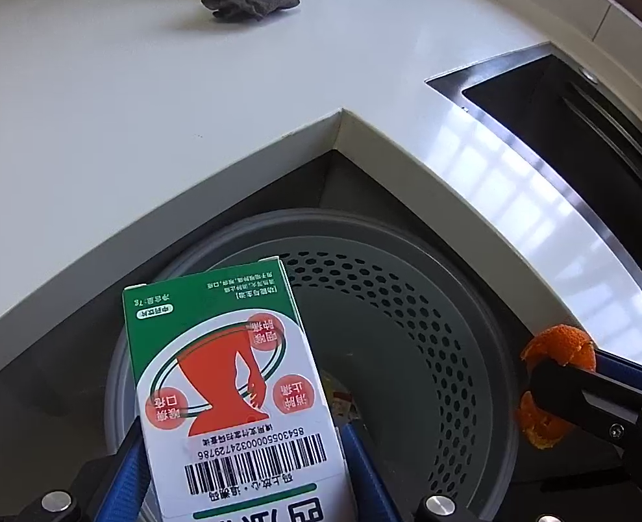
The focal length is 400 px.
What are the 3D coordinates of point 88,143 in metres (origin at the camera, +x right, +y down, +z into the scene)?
(-0.133, -0.076, 0.202)

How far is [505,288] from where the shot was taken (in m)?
0.233

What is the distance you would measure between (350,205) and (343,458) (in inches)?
9.21

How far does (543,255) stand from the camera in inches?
8.61

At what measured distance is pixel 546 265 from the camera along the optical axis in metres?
0.215

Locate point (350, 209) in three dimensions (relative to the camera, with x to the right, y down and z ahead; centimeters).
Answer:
(2.3, -4.1, 31.2)

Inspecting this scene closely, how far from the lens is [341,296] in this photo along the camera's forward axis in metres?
0.352

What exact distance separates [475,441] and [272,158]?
235 mm

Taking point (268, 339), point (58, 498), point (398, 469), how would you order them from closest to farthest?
point (58, 498) → point (398, 469) → point (268, 339)

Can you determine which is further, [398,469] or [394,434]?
[394,434]

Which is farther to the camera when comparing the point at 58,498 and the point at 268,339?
the point at 268,339

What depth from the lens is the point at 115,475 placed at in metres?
0.074

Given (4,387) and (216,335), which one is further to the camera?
(4,387)

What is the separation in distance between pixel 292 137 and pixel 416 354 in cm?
21.4

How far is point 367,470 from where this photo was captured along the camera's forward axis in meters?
0.089

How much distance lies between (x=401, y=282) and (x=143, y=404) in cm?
24.3

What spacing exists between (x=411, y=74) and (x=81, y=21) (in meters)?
0.321

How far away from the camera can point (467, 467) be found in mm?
244

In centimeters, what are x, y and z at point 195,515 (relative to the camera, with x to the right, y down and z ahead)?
(-2.9, 6.2, 7.9)

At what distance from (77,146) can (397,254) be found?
0.743 ft

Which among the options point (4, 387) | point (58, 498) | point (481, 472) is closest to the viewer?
point (58, 498)

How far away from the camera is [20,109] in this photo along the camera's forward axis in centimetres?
21.6

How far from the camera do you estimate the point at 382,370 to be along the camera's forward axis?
398mm
